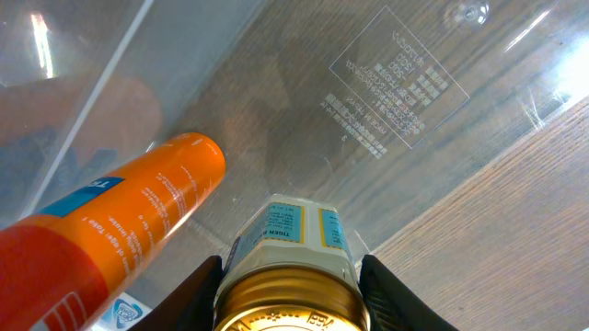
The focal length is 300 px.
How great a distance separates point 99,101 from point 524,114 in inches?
7.01

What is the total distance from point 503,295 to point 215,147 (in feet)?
0.54

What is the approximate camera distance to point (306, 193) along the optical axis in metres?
0.14

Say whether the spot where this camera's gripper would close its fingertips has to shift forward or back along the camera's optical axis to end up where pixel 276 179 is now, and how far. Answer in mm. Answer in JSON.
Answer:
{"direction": "forward", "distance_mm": 43}

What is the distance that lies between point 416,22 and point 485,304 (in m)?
0.15

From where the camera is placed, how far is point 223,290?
0.08 m

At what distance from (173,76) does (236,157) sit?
0.04m

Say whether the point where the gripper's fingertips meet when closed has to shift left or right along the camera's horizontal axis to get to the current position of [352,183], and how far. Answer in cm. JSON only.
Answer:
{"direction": "right", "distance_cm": 2.7}

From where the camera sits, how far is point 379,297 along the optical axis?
0.07 meters

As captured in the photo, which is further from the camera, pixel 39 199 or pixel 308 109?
pixel 39 199

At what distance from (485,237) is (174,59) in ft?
0.53

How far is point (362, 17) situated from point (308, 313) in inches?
3.96

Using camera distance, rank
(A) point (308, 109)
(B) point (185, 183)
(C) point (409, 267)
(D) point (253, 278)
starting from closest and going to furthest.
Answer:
(D) point (253, 278), (B) point (185, 183), (A) point (308, 109), (C) point (409, 267)

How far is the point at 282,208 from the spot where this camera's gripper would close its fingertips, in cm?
2.0

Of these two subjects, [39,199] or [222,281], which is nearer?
[222,281]

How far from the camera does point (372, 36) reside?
112 millimetres

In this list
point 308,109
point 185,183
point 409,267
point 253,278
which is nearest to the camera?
point 253,278

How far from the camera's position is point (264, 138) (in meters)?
0.13

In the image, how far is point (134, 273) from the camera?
0.07 metres

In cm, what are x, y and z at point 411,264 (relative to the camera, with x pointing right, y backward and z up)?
(5.9, -15.1, -5.0)

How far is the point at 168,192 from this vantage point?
0.296 ft

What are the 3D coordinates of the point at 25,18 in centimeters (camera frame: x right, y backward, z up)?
(-10.8, -11.9, 5.9)

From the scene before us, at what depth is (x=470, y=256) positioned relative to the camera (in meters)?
0.15

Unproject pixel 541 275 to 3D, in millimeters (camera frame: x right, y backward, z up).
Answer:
(124, -148, -55)

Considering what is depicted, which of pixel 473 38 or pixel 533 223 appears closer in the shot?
pixel 473 38

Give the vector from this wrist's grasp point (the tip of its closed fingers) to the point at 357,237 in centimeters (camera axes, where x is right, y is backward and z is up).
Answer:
(3.2, -5.2, -0.2)

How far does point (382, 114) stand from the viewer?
0.12 metres
